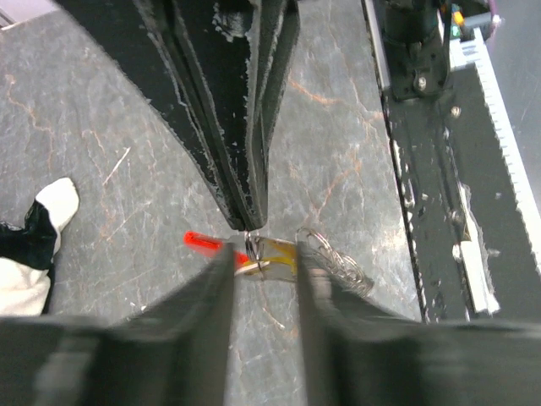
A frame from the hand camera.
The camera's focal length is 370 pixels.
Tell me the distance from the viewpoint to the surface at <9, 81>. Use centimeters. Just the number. 68.2
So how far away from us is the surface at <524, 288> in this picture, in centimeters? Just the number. 35.9
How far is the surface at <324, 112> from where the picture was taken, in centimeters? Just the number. 48.2
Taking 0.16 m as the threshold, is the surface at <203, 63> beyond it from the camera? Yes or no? No
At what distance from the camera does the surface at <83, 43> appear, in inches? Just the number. 25.9
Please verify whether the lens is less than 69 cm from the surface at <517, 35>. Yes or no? Yes
